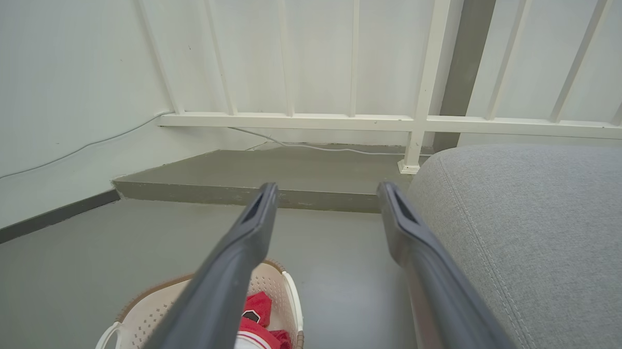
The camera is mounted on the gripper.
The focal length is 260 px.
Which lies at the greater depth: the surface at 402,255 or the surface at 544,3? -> the surface at 544,3
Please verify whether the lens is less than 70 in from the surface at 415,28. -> yes
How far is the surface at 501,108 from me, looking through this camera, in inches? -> 30.4 in
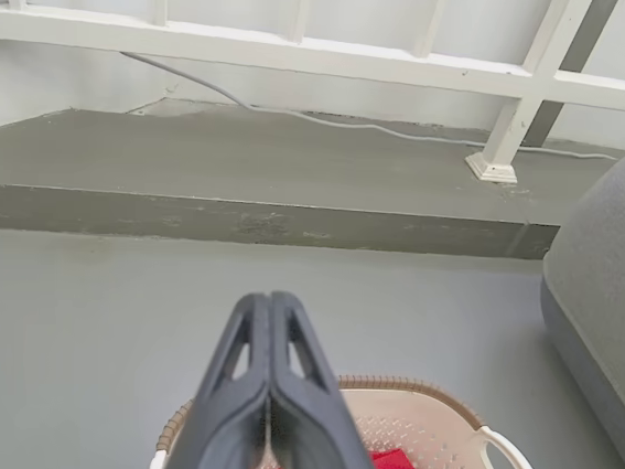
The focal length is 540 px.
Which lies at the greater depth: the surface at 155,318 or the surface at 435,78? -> the surface at 435,78
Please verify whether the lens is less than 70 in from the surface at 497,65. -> yes
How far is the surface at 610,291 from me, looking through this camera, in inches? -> 24.3 in
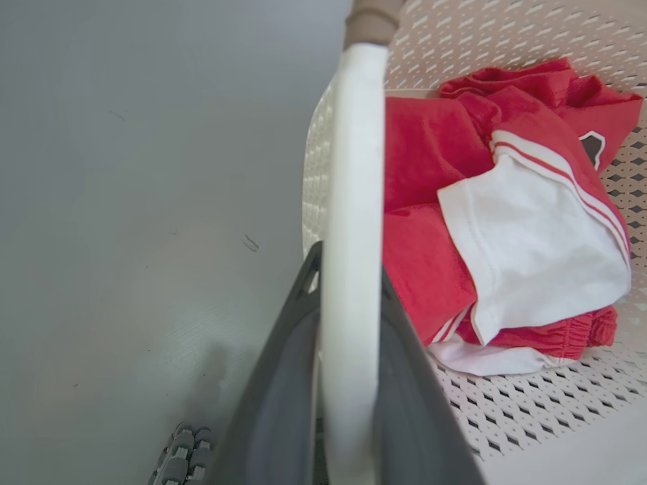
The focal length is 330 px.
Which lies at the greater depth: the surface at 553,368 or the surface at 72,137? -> the surface at 72,137
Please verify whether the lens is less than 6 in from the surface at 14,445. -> no
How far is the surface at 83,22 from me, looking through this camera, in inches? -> 12.9 in
